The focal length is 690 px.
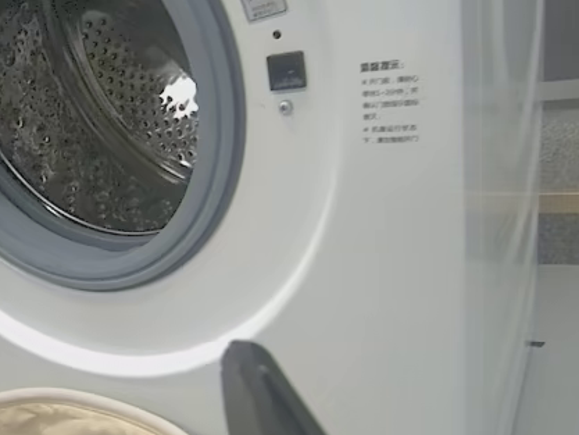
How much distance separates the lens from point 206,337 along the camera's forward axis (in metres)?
0.550

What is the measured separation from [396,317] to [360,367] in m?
0.050

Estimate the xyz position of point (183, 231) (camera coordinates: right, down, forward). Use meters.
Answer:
(-0.077, 0.010, 0.504)

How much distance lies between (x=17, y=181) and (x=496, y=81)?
0.417m

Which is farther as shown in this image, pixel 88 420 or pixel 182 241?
pixel 88 420

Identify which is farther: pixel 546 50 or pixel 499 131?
pixel 546 50

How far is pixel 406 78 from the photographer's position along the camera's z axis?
0.394 meters

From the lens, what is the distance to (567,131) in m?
1.240

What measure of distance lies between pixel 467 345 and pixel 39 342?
375mm

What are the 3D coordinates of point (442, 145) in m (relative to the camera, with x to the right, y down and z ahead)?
(0.077, -0.038, 0.405)

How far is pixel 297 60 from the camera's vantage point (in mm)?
426

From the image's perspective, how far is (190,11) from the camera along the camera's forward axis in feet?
1.394

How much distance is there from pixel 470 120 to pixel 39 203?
1.320 ft

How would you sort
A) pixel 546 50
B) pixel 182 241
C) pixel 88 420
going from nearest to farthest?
pixel 182 241, pixel 88 420, pixel 546 50

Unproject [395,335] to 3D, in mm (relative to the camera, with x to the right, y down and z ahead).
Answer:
(64, 76, 469)

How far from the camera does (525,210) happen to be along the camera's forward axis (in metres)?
0.736

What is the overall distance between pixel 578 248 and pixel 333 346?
69.7cm

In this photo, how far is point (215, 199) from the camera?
48.7 cm

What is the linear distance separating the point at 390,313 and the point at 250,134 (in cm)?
14.5

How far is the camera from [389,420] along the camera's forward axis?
19.83 inches

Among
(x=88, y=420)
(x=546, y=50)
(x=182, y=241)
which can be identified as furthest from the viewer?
(x=546, y=50)

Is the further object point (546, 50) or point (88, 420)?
point (546, 50)

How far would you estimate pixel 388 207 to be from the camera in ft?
1.415
